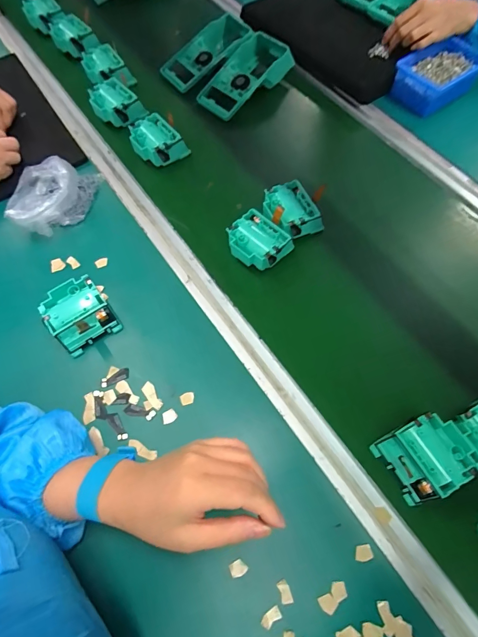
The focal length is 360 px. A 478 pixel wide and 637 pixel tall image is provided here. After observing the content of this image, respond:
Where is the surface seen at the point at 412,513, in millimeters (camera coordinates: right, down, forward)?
(235, 266, 477)

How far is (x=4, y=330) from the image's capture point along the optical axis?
53.0 cm

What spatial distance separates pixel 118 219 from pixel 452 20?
2.210 ft

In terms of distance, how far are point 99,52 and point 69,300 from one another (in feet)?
1.782

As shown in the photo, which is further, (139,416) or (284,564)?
(139,416)

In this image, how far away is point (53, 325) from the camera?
421 mm

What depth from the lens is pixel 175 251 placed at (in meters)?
0.522

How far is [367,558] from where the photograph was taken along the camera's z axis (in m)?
0.351

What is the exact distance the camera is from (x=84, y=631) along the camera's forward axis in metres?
0.237

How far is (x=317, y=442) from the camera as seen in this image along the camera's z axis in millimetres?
404

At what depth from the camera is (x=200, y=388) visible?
430mm

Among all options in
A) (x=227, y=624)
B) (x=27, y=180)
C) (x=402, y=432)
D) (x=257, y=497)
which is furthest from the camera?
(x=27, y=180)

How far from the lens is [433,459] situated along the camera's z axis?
36.8 cm

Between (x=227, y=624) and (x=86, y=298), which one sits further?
(x=86, y=298)

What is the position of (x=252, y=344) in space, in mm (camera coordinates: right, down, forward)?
(16, 35, 461)

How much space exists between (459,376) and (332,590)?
32.4 cm

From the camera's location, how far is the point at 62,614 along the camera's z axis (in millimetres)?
234

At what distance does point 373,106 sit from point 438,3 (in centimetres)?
17.9

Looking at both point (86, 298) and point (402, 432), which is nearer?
point (402, 432)

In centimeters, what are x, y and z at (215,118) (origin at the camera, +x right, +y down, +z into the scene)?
(-4.5, -36.1, 67.5)

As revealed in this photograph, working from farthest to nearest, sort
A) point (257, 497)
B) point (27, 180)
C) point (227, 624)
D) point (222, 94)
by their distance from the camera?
point (222, 94)
point (27, 180)
point (227, 624)
point (257, 497)

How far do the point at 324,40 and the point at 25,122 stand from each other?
0.646 meters

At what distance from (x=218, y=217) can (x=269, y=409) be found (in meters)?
0.309
